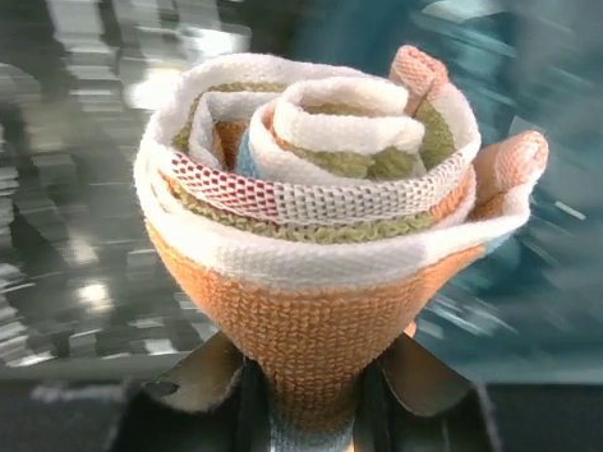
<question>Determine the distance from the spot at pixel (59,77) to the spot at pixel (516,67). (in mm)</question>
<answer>about 254 millimetres</answer>
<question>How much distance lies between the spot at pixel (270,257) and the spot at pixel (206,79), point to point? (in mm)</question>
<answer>about 41 millimetres</answer>
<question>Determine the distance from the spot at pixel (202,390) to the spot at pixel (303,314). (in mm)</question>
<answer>about 19 millimetres</answer>
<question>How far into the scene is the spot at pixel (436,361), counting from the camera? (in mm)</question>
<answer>about 88 millimetres</answer>
